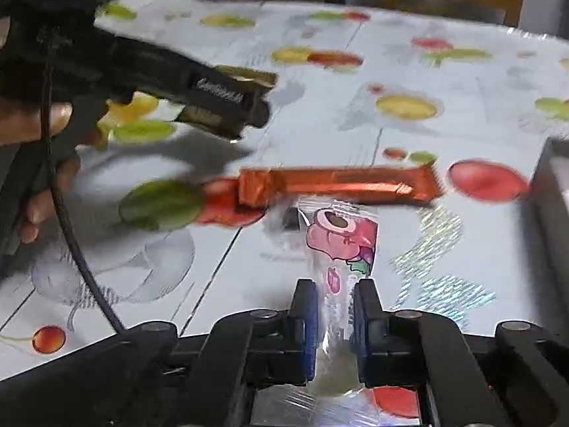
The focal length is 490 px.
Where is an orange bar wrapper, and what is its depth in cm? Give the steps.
Location: (365, 184)
Endpoints: (238, 188), (438, 183)
Apparent size = √((438 − 238)² + (188 − 183)²) = 200 px
Physical size ≈ 12.2 cm
Distance from the camera = focal length × physical size / apparent size = 490 × 12.2 / 200 = 29.9 cm
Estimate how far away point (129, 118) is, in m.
0.381
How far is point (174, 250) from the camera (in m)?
0.248
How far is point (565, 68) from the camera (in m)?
0.585
